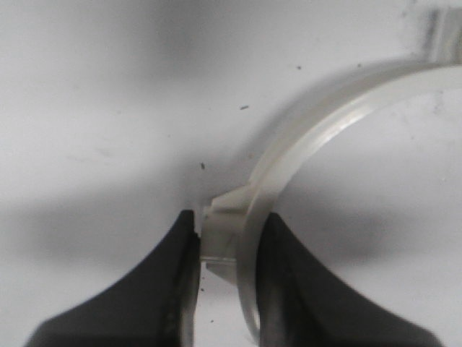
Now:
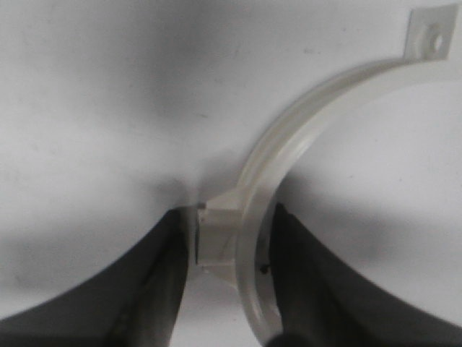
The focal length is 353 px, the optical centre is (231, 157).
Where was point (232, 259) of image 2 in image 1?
moved
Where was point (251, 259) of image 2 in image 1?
moved
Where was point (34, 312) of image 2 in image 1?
on the gripper
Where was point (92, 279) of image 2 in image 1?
on the gripper
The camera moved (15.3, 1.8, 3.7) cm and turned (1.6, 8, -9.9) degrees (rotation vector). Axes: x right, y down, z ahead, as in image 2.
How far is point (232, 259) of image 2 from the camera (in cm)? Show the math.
Same point in image 1: it moved, so can't triangulate
Estimated depth: about 11.7 cm
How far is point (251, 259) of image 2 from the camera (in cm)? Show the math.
Same point in image 1: it moved, so can't triangulate
Estimated depth: about 11.4 cm
